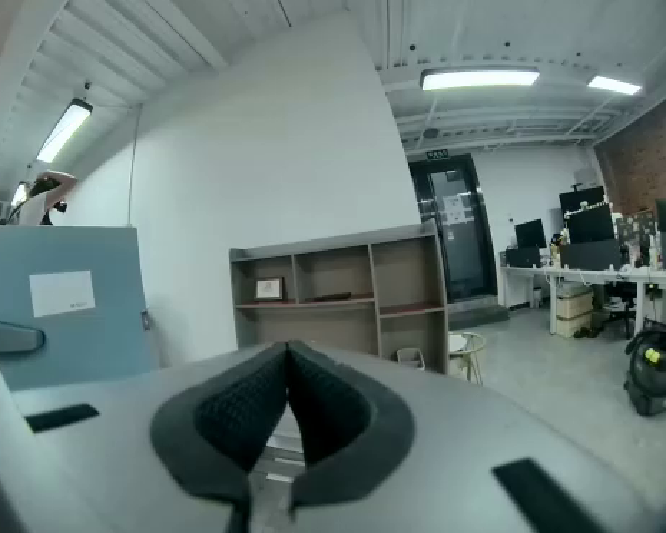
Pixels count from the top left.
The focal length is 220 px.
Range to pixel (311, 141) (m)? 0.959
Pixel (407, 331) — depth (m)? 0.913
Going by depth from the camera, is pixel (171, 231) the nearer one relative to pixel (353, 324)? no
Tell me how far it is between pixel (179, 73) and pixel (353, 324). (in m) 2.189
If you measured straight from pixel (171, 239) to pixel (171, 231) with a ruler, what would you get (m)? 0.056
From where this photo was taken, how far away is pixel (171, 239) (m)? 1.110
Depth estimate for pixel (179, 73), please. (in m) 1.033
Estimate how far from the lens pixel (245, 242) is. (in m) 1.031
